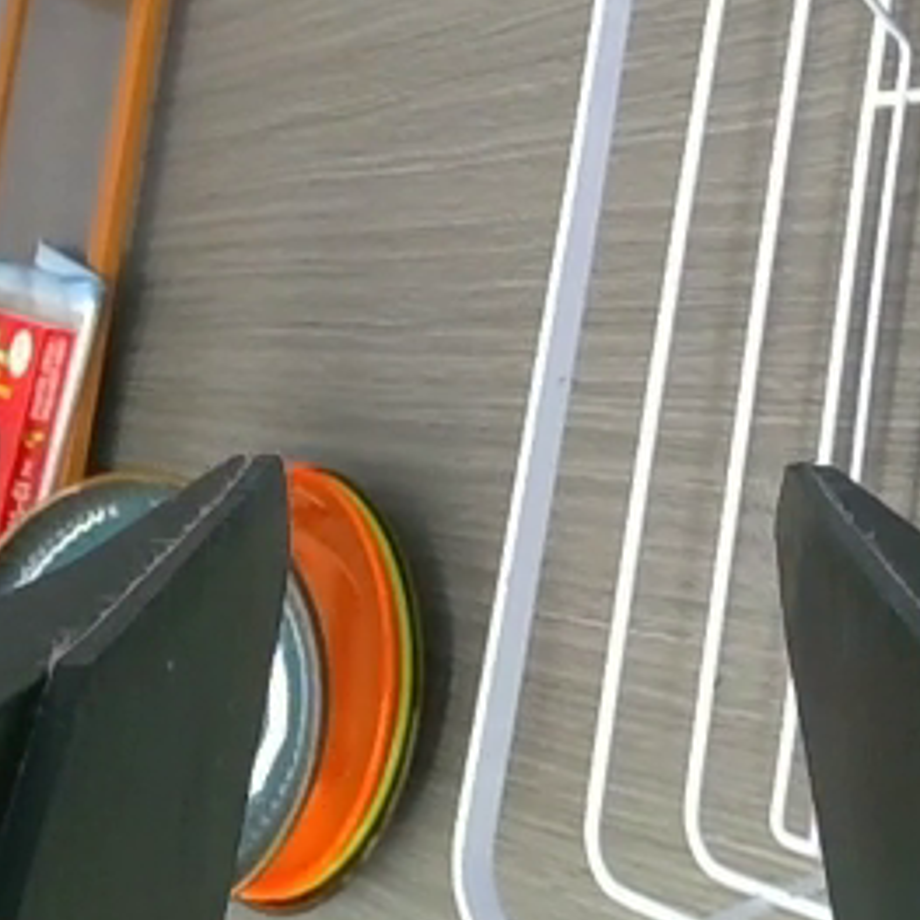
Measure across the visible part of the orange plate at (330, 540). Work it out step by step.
True size ≈ 12.9 cm
Edges: (311, 890), (356, 504)
Size in the image = √((356 − 311)² + (890 − 504)²) = 389 px
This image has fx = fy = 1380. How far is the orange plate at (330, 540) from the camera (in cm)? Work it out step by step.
Depth = focal length × true size ÷ size in the image = 1380 × 12.9 ÷ 389 = 45.8 cm
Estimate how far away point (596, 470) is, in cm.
43.8
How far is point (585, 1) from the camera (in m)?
0.486
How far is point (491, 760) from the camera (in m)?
0.290
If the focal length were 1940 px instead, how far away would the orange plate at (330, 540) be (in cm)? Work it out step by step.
Depth = focal length × true size ÷ size in the image = 1940 × 12.9 ÷ 389 = 64.3 cm
